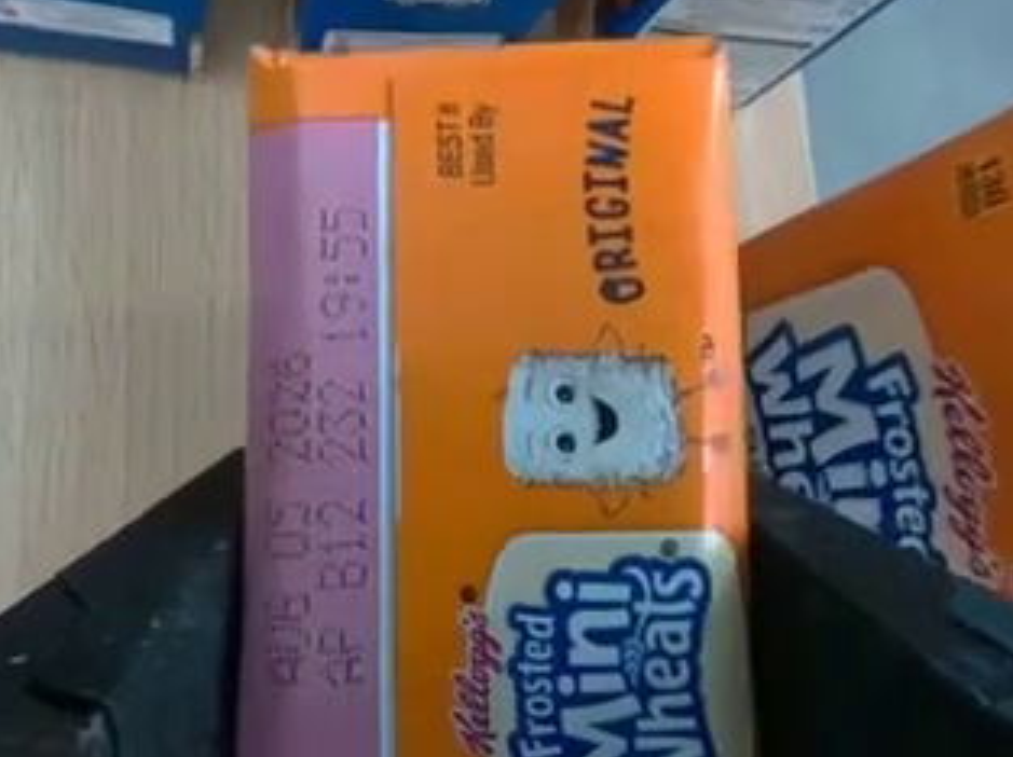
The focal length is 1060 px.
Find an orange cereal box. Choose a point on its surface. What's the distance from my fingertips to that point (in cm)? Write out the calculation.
Where the fingertips would meet: pixel (500, 506), depth: about 10.9 cm
Orange cereal box: pixel (500, 716), depth: about 8.1 cm
Forward = object depth - fingertip depth = 8.1 - 10.9 = -2.8 cm
Right of the fingertips: about -0.3 cm
Down from the fingertips: about 1.2 cm
Distance = sqrt(forward^2 + right^2 + down^2) = sqrt((-2.8)^2 + (-0.3)^2 + 1.2^2) = 3.1 cm
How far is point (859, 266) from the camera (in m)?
0.130
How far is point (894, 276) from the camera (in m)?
0.124
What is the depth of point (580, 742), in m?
0.081
